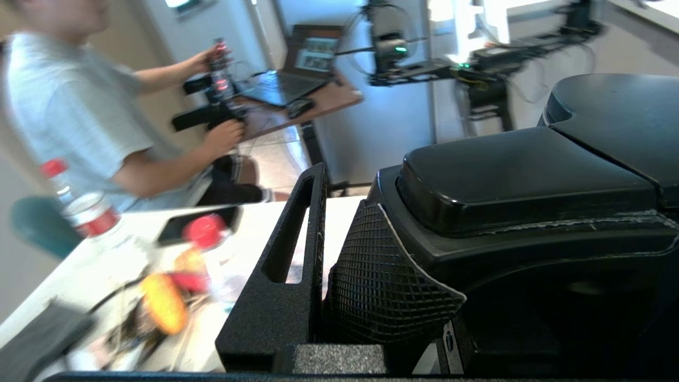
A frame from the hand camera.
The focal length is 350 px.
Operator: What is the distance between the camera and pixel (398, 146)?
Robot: Approximately 1.790m.
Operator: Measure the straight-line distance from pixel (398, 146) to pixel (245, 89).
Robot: Approximately 0.804m.
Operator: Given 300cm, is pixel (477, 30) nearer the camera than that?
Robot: Yep.
